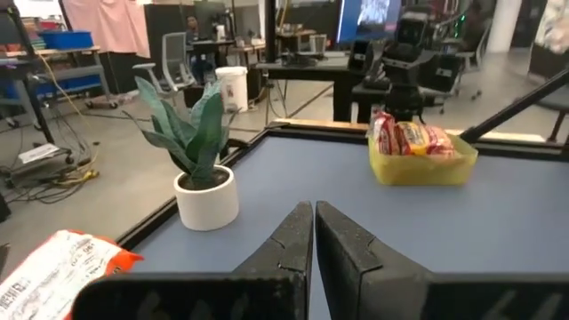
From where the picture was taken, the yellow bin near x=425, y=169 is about 0.54 m away.
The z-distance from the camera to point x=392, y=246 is 0.41 m.
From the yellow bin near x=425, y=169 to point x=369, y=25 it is 0.84 m.
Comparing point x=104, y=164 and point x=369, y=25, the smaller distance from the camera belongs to point x=369, y=25.
